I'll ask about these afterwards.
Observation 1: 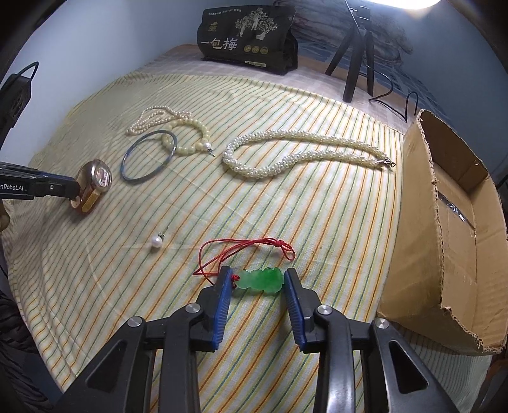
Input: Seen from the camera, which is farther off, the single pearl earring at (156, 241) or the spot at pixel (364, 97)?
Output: The spot at pixel (364, 97) is further away.
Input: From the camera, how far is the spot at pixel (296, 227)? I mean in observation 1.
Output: 13.9 centimeters from the camera.
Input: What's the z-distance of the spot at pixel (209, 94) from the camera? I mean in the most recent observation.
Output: Depth: 23.2 centimeters.
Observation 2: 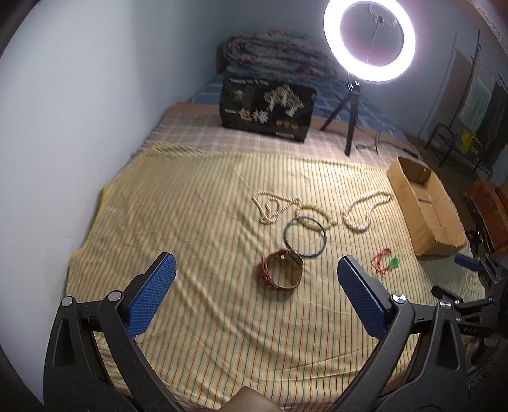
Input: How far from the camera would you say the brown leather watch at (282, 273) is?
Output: Somewhere near 26.2 centimeters.
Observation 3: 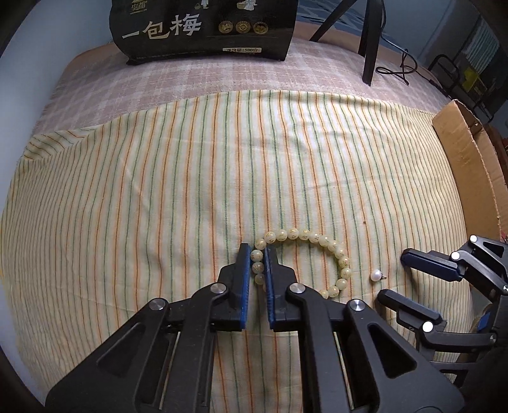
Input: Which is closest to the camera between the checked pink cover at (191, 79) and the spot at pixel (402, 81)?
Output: The checked pink cover at (191, 79) is closer to the camera.
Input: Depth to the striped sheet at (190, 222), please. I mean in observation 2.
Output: Looks like 29.8 centimeters.
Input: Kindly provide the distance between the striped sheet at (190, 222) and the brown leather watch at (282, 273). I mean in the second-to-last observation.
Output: Best guess: 16.0 centimeters.
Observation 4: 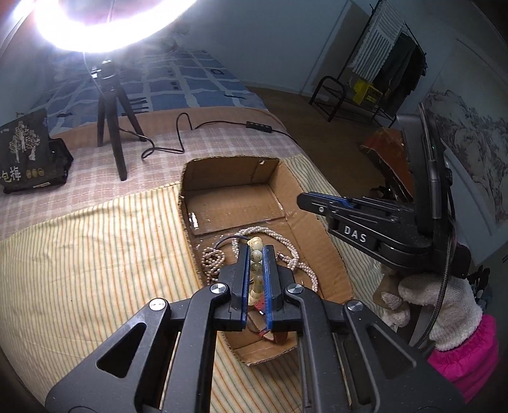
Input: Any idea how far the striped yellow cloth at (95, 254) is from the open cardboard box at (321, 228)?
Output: Roughly 31.9 centimeters in a straight line.
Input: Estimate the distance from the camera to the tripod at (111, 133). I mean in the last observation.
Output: Roughly 24.1 centimeters from the viewpoint.
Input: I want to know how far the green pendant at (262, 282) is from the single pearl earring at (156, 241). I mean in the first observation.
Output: My estimate is 8.0 centimeters.
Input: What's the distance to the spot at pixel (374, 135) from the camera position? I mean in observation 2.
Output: The depth is 60.1 centimeters.
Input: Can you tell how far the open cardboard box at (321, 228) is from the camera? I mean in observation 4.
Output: About 26.4 centimeters from the camera.
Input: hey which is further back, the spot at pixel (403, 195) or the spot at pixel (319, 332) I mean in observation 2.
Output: The spot at pixel (403, 195).
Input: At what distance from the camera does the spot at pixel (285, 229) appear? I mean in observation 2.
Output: Maybe 30.7 centimeters.
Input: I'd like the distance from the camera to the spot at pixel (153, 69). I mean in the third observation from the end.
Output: Approximately 38.2 centimeters.
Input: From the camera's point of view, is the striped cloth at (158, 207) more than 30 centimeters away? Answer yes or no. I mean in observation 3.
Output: No.
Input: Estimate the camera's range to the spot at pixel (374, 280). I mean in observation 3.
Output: Estimated at 11.4 centimeters.
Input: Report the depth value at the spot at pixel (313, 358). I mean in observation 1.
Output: 9.7 centimeters from the camera.
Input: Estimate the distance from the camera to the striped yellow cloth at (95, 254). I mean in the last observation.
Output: 19.2 centimeters from the camera.
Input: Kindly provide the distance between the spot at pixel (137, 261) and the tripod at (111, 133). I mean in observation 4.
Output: It comes to 20.5 centimeters.
